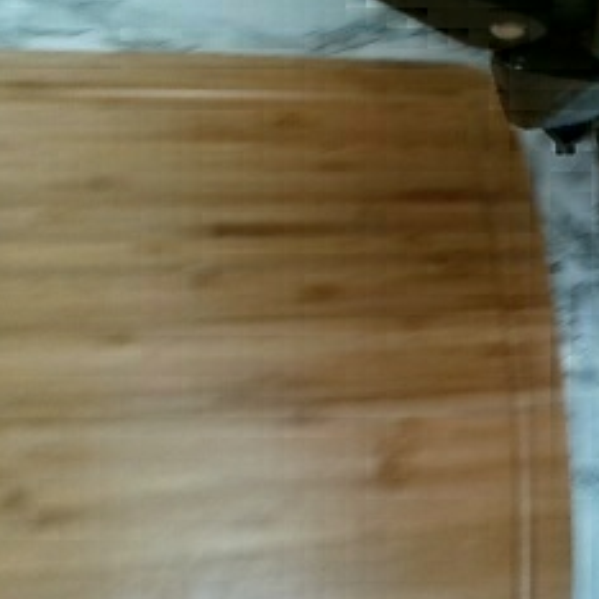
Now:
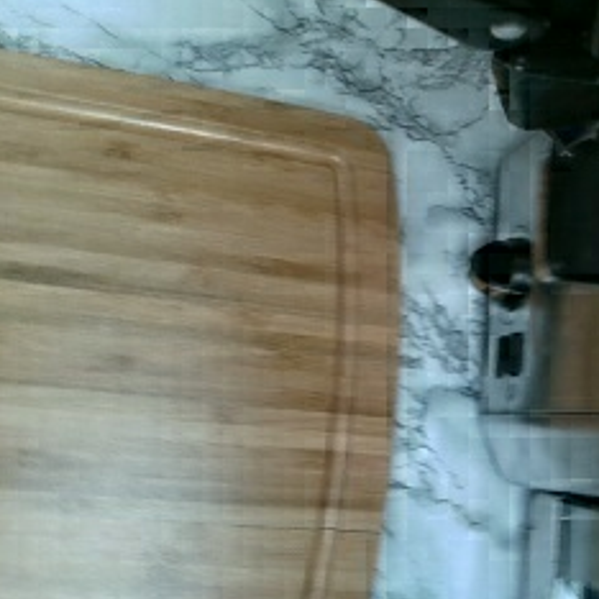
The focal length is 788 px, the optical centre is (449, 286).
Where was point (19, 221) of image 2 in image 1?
[219, 190]
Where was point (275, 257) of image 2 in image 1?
[427, 188]
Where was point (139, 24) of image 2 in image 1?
[273, 26]
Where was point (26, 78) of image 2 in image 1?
[201, 76]
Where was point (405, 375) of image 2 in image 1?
[551, 277]
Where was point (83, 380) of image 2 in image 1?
[295, 310]
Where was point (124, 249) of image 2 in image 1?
[305, 200]
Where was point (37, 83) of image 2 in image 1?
[210, 79]
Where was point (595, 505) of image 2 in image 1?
out of view
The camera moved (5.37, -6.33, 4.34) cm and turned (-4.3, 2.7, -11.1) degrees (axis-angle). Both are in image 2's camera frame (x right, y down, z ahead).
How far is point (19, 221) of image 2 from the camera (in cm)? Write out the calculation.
Match in image 1: (219, 190)
Lens distortion: small
Without the rotation = (219, 190) rotated by (4.3, -2.7, 11.1) degrees = (204, 80)
Parallax in x = 204 - 19 = 185 px
Pixels from centre = 204 - 449 = -245 px
Depth = (focal length * move right - pixels from centre * move ahead) / parallax = (788 * 5.37 - (-245) * 4.34) / 185 = (4231.56 - (-1063.3)) / 185 = 5294.86 / 185 = 28.6 cm
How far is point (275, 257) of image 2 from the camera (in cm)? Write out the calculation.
Match in image 1: (427, 188)
Lens distortion: small
Without the rotation = (427, 188) rotated by (4.3, -2.7, 11.1) degrees = (415, 121)
Parallax in x = 415 - 275 = 140 px
Pixels from centre = 415 - 449 = -34 px
Depth = (focal length * move right - pixels from centre * move ahead) / parallax = (788 * 5.37 - (-34) * 4.34) / 140 = (4231.56 - (-147.56)) / 140 = 4379.12 / 140 = 31.3 cm
